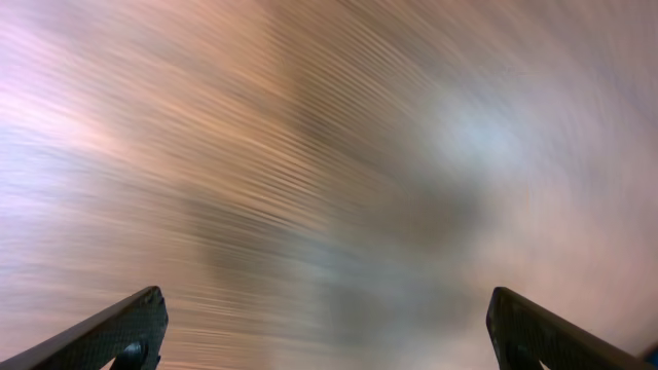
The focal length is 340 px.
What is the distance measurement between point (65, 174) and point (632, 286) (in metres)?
0.458

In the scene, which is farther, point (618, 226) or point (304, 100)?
point (618, 226)

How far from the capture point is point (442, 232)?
20.7 cm

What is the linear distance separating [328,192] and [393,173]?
3.5 centimetres

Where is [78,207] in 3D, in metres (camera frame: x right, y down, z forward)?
(-0.104, 0.009, 0.137)

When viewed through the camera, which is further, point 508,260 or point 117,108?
point 508,260

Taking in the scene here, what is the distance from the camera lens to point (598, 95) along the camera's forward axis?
0.602 ft

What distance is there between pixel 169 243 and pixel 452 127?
15.0 centimetres

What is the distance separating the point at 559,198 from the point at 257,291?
0.670 ft

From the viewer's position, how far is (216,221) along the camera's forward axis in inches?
6.25

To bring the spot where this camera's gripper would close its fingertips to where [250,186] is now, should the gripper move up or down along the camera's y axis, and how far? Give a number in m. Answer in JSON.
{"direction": "up", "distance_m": 0.033}

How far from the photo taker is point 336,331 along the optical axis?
230mm

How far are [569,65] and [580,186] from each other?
9.4cm

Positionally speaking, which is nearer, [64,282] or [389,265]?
[64,282]

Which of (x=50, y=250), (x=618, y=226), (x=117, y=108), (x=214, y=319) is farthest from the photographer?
(x=618, y=226)

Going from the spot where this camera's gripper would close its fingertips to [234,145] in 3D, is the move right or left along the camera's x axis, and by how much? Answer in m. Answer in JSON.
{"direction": "left", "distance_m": 0.040}

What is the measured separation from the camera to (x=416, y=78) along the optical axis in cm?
14.9

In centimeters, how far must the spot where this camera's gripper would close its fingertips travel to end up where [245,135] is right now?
8.0

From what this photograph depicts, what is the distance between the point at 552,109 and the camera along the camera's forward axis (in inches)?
7.08

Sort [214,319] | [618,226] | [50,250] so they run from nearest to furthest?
[50,250] < [214,319] < [618,226]

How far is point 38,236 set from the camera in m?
0.139

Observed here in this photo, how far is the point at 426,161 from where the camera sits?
0.175 metres

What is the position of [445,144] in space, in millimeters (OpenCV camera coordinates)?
(60, -22, 173)

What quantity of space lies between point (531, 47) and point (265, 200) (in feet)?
0.478

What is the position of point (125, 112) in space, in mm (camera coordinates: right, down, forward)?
(-76, -28, 124)

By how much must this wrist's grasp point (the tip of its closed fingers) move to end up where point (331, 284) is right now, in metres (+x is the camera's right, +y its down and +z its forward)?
(0.002, 0.026, 0.108)

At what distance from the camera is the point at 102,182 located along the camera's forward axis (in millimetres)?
135
